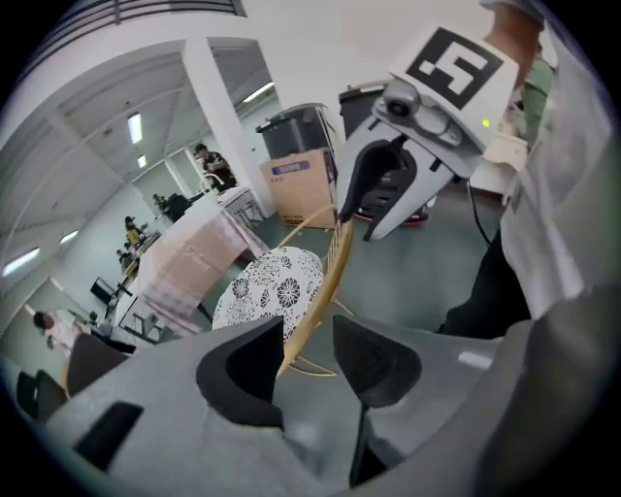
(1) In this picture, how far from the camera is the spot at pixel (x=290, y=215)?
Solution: 147.2 cm.
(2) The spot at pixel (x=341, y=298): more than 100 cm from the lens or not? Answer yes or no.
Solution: No.
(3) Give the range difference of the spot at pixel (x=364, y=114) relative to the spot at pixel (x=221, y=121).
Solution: -35.9 cm.
